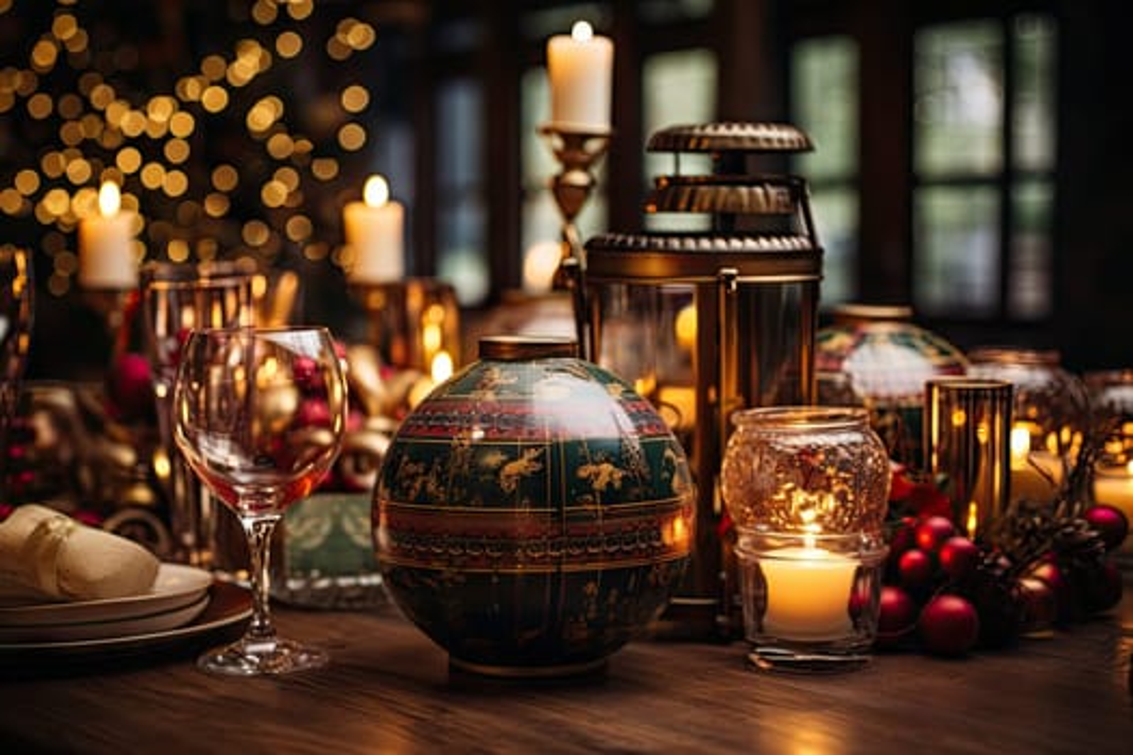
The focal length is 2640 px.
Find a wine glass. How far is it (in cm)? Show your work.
Position in the image: (260, 451)
Edges: (260, 331), (260, 671)
Size in the image = 671 - 331 = 340 px
Real size: about 19.4 cm
Depth = focal length * real size / size in the image = 2640 * 19.4 / 340 = 150.6 cm
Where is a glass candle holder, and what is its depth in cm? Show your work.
Position in the image: (808, 533)
Edges: (801, 406), (814, 669)
Size in the image = sqrt((814 - 801)^2 + (669 - 406)^2) = 263 px
Real size: about 15.0 cm
Depth = focal length * real size / size in the image = 2640 * 15.0 / 263 = 150.6 cm
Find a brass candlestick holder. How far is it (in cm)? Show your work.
Position in the image: (570, 208)
Edges: (570, 128), (583, 357)
Size in the image = sqrt((583 - 570)^2 + (357 - 128)^2) = 229 px
Real size: about 15.7 cm
Depth = focal length * real size / size in the image = 2640 * 15.7 / 229 = 181.0 cm
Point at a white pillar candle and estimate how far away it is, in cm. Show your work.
Position in the image: (581, 78)
Edges: (577, 22), (583, 128)
Size in the image = sqrt((583 - 577)^2 + (128 - 22)^2) = 106 px
Real size: about 7.2 cm
Depth = focal length * real size / size in the image = 2640 * 7.2 / 106 = 179.3 cm
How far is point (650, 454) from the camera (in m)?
1.473
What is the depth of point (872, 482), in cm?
150.3
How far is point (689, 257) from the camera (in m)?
1.588
